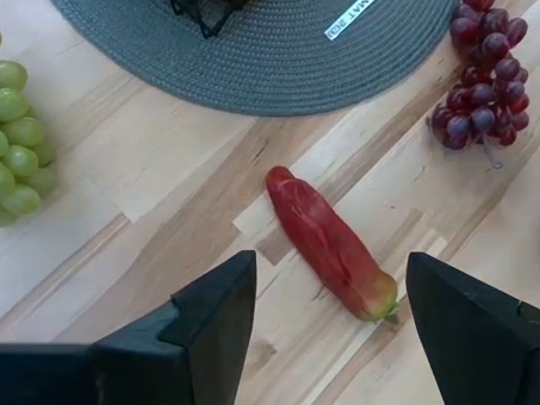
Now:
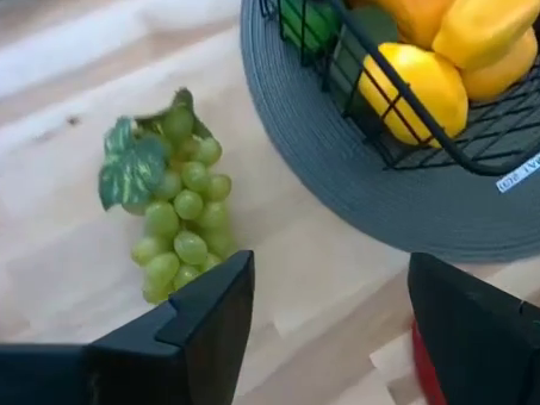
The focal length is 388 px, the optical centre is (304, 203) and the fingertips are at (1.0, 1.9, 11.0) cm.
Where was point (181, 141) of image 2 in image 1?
out of view
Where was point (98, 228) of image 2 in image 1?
out of view
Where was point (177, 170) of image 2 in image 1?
out of view
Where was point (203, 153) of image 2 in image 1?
out of view
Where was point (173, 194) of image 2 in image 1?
out of view
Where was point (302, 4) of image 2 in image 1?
out of view
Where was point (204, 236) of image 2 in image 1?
[0, 126]
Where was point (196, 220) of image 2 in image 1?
out of view
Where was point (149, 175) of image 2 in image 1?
out of view
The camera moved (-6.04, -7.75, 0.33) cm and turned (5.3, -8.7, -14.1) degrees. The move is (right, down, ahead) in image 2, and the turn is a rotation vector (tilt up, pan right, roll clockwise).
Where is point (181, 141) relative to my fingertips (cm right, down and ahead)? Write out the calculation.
Match in image 1: out of view, so can't triangulate
Estimated depth: about 23.5 cm
Right of the camera = (x - centre x) * depth / focal length = (181 - 304) * 23.5 / 388 = -7.4 cm
Down from the camera = (y - centre y) * depth / focal length = (141 - 203) * 23.5 / 388 = -3.8 cm
Offset = (right, down, depth) - fingertips = (-7.4, -3.8, 23.5) - (1.0, 1.9, 11.0) = (-8.4, -5.7, 12.5) cm
Would the fingertips close on that exact spot? no
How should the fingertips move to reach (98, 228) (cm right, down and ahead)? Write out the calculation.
Match in image 1: out of view, so can't triangulate
Estimated depth: about 26.5 cm
Right of the camera = (x - centre x) * depth / focal length = (98 - 304) * 26.5 / 388 = -14.1 cm
Down from the camera = (y - centre y) * depth / focal length = (228 - 203) * 26.5 / 388 = 1.7 cm
Offset = (right, down, depth) - fingertips = (-14.1, 1.7, 26.5) - (1.0, 1.9, 11.0) = (-15.1, -0.2, 15.5) cm
Would the fingertips close on that exact spot? no
